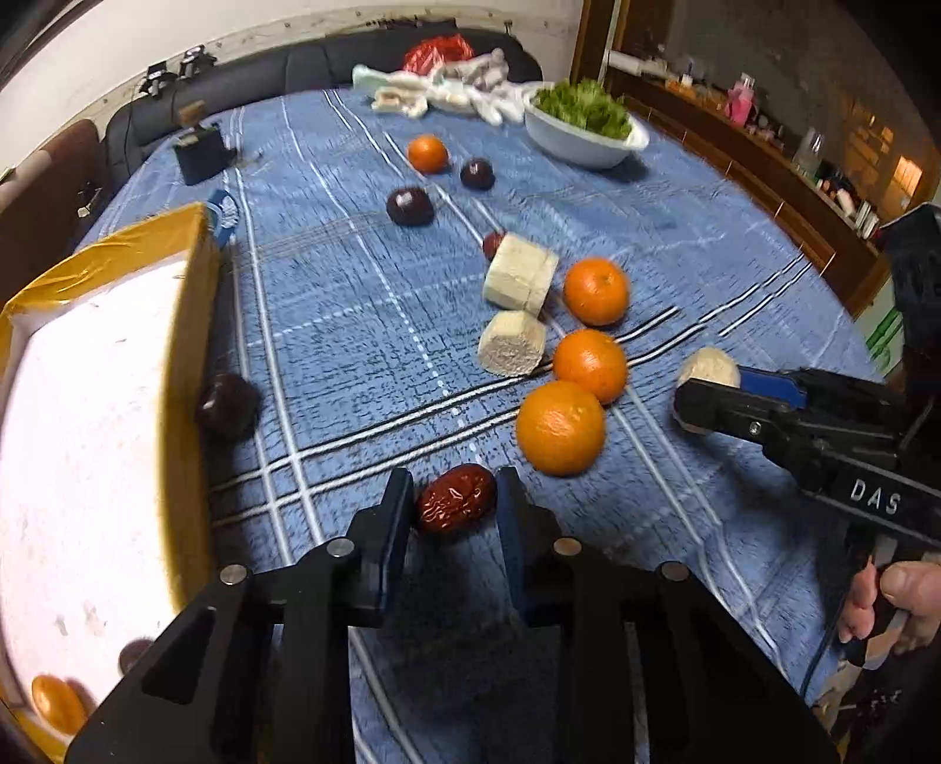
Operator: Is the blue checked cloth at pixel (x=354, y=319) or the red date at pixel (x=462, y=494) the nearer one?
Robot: the red date
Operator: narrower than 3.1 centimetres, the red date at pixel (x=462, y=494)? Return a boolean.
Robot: true
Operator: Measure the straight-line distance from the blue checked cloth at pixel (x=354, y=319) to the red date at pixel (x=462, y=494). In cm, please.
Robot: roughly 10.6 centimetres
